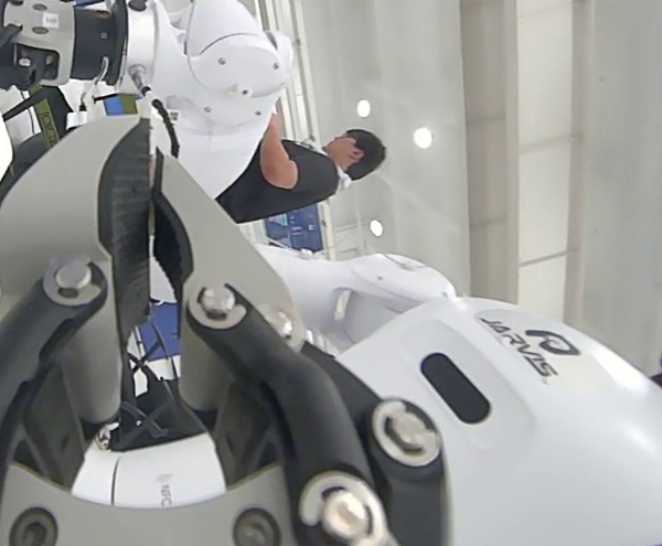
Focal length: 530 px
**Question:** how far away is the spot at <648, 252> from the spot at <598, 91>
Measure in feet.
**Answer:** 3.4 feet.

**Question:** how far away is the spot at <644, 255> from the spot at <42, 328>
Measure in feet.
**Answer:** 14.1 feet.

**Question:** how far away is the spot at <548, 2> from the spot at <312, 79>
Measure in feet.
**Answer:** 9.2 feet.

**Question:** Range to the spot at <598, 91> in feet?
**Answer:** 12.2 feet.

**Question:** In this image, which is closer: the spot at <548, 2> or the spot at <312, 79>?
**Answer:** The spot at <548, 2>.

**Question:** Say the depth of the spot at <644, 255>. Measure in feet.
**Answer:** 12.8 feet.

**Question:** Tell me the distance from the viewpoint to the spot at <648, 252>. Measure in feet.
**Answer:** 12.7 feet.

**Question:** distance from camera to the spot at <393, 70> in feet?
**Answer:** 16.9 feet.

